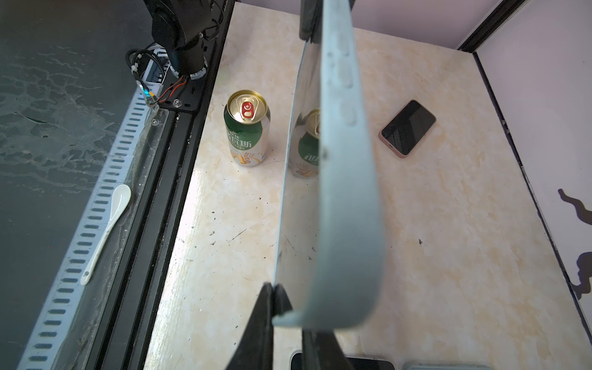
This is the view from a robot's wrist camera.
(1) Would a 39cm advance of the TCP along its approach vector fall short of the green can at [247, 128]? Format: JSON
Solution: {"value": false}
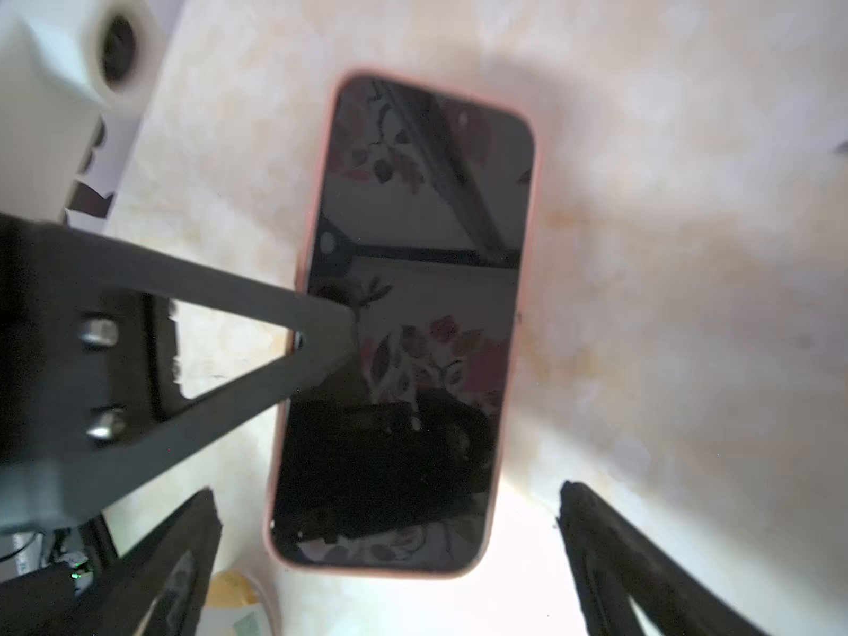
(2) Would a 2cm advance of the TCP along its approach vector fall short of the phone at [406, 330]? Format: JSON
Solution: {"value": true}
